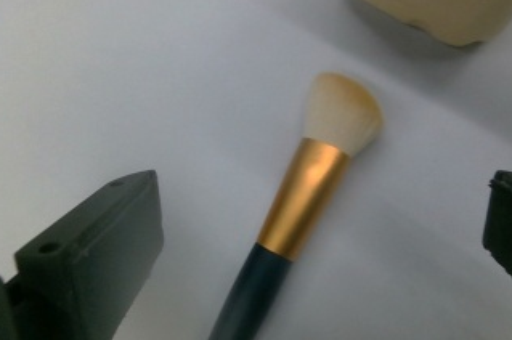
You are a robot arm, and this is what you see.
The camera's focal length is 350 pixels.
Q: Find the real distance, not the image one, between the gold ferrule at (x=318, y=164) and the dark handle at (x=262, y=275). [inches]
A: 1.9 in
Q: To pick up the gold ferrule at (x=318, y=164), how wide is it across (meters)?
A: 0.018 m
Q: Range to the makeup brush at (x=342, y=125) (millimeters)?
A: 137 mm
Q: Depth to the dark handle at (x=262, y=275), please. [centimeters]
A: 13.1 cm
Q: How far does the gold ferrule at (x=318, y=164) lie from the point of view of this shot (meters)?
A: 0.137 m
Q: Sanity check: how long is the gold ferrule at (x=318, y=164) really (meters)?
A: 0.046 m
